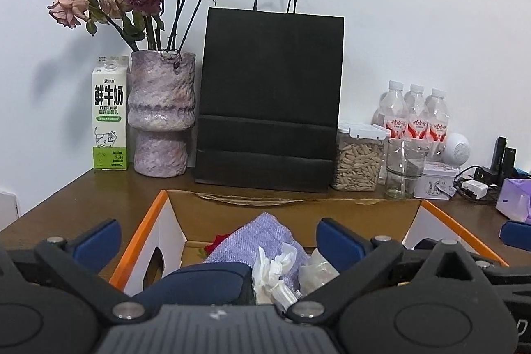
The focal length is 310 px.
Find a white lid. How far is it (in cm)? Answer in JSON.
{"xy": [357, 130], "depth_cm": 53.1}
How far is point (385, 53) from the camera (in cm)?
60.1
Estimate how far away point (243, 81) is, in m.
0.55
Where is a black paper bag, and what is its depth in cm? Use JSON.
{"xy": [270, 74], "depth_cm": 53.9}
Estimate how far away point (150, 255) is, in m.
0.24
